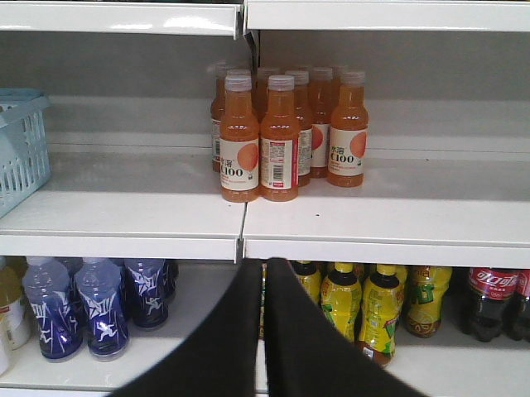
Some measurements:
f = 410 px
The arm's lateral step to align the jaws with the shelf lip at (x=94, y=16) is 0.18 meters left.
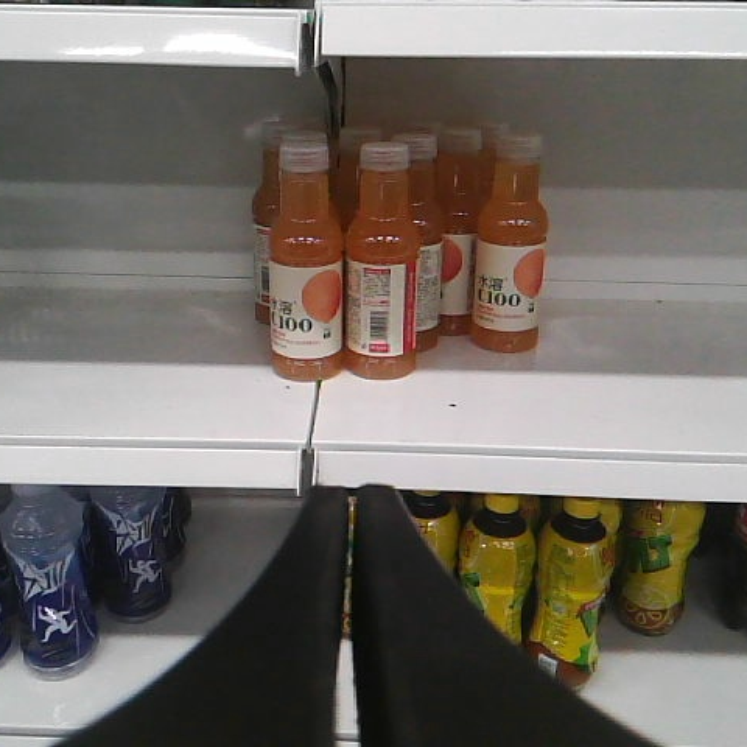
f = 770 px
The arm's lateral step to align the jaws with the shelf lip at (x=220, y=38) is 0.07 meters left.
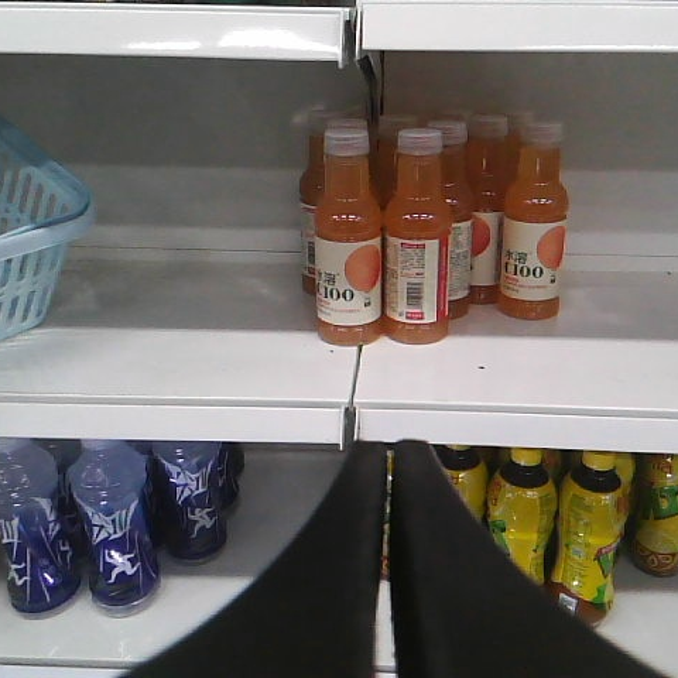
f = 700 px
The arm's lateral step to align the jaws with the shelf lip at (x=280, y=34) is 0.06 meters left.
